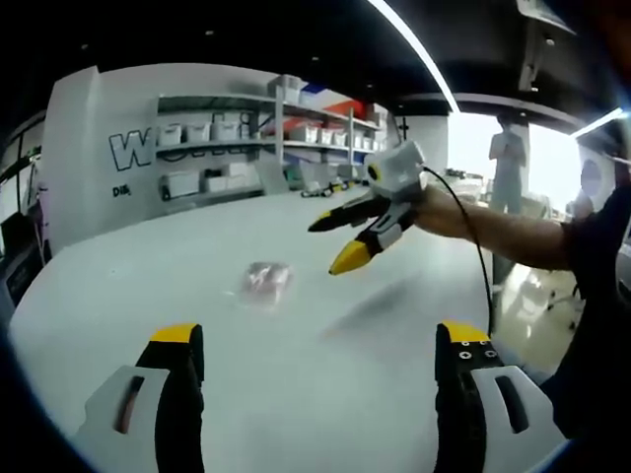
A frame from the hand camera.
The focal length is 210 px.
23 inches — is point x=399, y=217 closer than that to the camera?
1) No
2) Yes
2) Yes
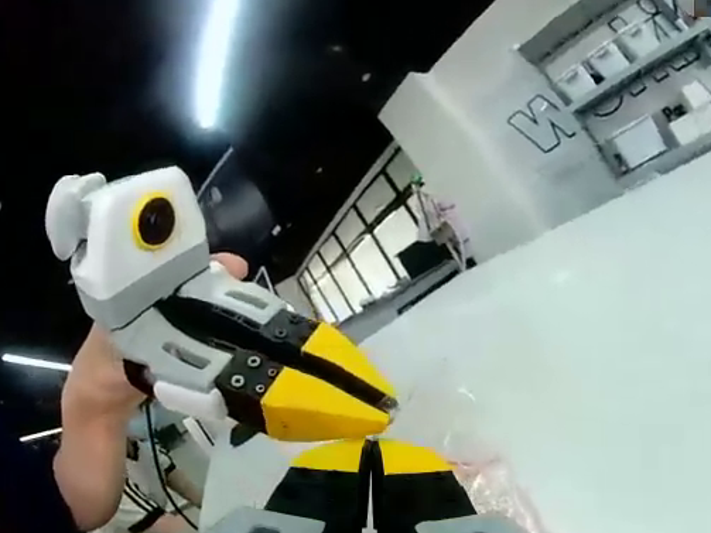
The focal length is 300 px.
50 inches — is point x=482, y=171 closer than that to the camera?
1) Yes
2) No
2) No
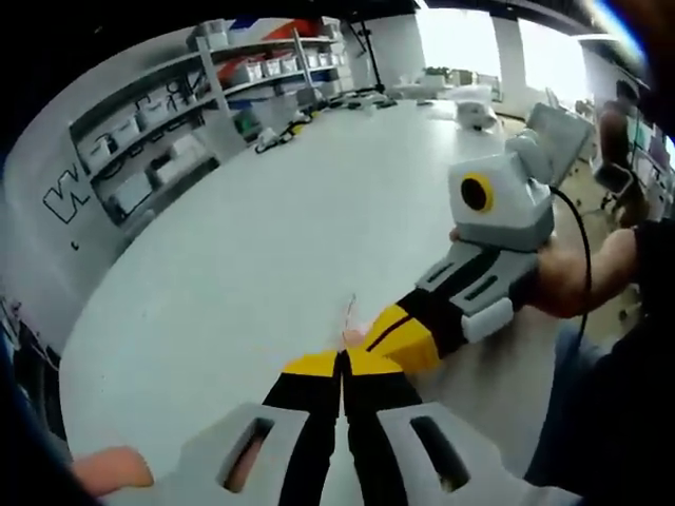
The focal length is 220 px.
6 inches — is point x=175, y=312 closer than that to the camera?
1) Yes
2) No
2) No
